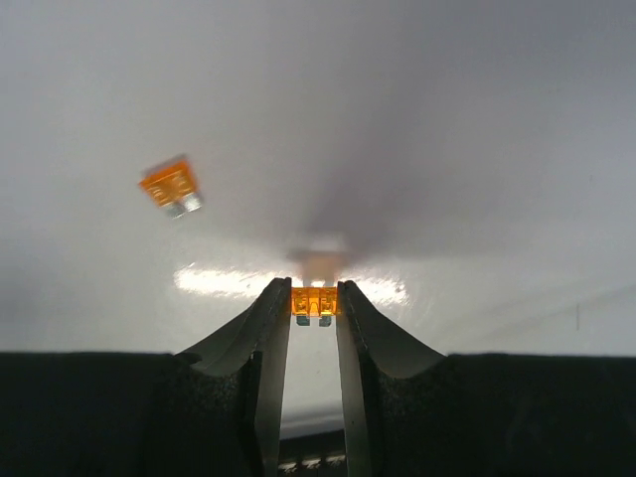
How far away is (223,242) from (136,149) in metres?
0.047

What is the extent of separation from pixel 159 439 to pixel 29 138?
153 millimetres

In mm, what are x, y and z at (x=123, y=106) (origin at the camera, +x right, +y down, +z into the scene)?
(-69, -47, 135)

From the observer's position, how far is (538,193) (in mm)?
140

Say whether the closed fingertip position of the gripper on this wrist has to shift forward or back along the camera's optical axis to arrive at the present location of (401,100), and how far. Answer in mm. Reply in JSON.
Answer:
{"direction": "back", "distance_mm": 20}

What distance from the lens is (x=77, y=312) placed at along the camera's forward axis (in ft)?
0.578

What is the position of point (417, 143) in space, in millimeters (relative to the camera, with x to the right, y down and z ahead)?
(33, -34, 135)

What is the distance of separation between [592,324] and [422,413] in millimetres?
165

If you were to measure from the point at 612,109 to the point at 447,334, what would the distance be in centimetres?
10.2

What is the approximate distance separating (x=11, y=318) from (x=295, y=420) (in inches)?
5.67

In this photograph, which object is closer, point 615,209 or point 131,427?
point 131,427

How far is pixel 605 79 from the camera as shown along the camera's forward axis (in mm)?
123

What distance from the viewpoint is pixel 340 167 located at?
0.140 meters

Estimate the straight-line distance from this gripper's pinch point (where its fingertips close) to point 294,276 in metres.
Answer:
0.014

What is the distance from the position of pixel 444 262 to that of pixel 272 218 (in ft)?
0.229

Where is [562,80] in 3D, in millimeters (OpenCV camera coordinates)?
(77, -51, 124)

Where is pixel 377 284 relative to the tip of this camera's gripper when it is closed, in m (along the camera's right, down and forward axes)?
(0.029, 0.000, 0.011)

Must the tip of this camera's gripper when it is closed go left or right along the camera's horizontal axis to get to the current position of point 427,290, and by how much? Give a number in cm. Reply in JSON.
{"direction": "right", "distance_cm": 4.9}

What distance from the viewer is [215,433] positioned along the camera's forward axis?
0.050 metres

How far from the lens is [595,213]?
5.58 inches

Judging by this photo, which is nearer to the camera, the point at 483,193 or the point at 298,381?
the point at 483,193

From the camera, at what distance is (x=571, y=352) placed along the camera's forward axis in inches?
6.69

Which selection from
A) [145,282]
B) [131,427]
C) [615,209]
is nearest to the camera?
[131,427]

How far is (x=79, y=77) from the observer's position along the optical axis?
13.1 cm

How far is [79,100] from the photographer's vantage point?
5.31 inches

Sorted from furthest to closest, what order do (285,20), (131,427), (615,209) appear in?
1. (615,209)
2. (285,20)
3. (131,427)
